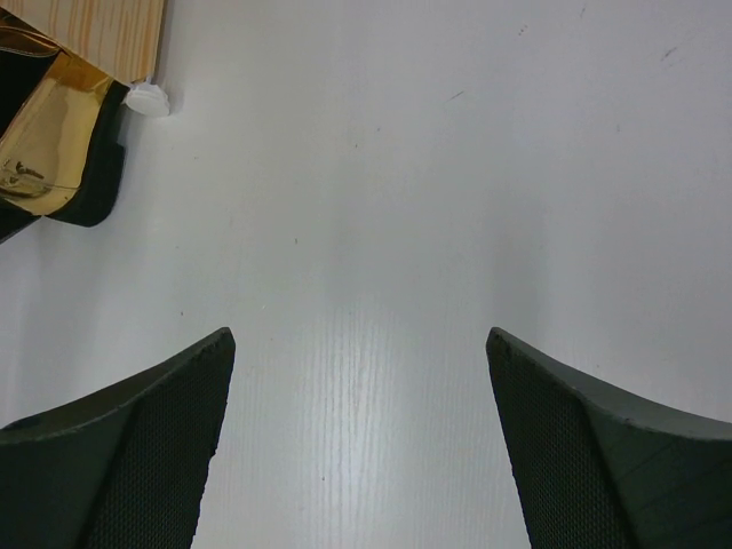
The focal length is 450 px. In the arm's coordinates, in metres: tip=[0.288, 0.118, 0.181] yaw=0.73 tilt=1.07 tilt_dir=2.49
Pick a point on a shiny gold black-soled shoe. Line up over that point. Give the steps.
Shiny gold black-soled shoe: pixel (62, 157)
Going straight down, the gripper lands at: (439, 345)
Error right in the image ≈ -0.298 m
Error up in the image ≈ 0.156 m
Image right, in the arm's axes = (cos(yaw), sin(yaw)) = (cos(0.73), sin(0.73)) = (0.745, 0.667)
Image up, in the arm's axes = (-sin(yaw), cos(yaw)) = (-0.667, 0.745)
Move = error right × image right + error up × image up = -0.298 × (0.745, 0.667) + 0.156 × (-0.667, 0.745) = (-0.326, -0.083) m
New position = tip + move = (0.288, 0.118) + (-0.326, -0.083) = (-0.038, 0.035) m
Length of the move = √((-0.326)² + (-0.083)²) = 0.336 m
Lined up already (within 0.02 m)? 0.336 ≥ 0.02, so no
